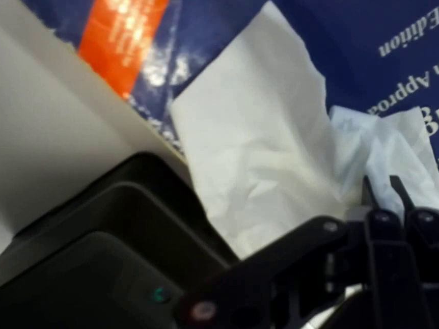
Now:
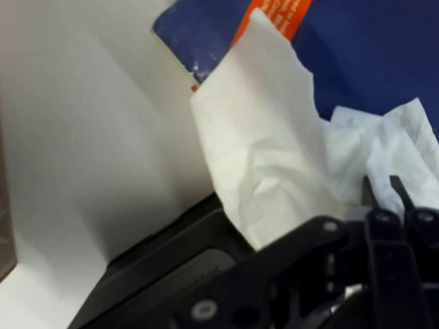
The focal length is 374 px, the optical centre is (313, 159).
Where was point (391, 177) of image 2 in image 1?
moved
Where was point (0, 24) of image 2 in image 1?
out of view
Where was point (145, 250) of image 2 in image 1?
[47, 224]
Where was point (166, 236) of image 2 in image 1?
[69, 209]
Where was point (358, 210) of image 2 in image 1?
moved
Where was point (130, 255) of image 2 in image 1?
[34, 228]
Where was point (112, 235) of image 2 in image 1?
[14, 206]
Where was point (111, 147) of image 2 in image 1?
out of view
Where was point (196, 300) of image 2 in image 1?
on the gripper
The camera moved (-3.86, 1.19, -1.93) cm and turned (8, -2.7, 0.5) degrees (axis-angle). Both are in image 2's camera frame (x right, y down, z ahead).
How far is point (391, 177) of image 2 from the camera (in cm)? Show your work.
Match in image 1: it moved, so can't triangulate
Depth ≈ 16.2 cm
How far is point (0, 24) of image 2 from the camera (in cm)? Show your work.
Match in image 1: out of view, so can't triangulate
Depth ≈ 20.5 cm
